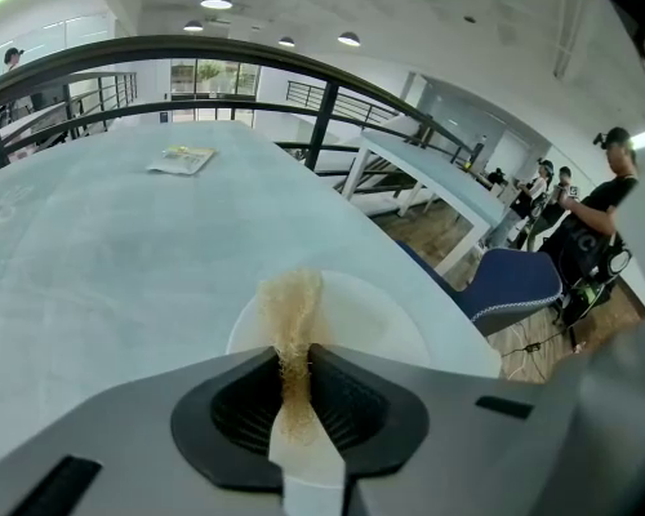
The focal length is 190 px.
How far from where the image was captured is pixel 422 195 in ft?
7.909

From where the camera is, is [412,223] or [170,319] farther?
[412,223]

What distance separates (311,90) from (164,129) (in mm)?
6970

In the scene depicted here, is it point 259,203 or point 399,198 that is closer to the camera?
point 259,203

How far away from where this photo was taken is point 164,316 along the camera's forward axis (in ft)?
0.342

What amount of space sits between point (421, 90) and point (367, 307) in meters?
6.228

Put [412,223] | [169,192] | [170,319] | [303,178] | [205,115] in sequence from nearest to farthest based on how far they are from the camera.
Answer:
[170,319] → [169,192] → [303,178] → [412,223] → [205,115]

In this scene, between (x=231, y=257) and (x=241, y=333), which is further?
(x=231, y=257)

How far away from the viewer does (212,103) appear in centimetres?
51.7

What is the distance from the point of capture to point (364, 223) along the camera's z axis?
0.264 metres

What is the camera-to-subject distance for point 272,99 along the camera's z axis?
200.36 inches

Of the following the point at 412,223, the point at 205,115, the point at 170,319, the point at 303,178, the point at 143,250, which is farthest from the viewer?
the point at 205,115

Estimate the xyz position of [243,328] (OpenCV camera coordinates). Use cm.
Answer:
(-4.9, 4.5, 11.2)

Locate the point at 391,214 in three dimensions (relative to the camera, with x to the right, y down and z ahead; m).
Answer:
(0.723, -0.445, 1.979)

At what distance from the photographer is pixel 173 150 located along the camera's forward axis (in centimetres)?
25.5

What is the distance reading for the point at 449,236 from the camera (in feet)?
7.360

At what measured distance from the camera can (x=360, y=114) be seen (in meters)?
4.611

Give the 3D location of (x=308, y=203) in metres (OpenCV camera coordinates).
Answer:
(-0.017, -0.074, 0.256)

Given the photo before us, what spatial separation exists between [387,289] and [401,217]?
2.113 meters

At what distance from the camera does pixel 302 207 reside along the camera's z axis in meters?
0.244

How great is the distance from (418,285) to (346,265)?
90mm

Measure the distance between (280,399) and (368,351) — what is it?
72 mm

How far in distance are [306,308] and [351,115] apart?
621.5cm
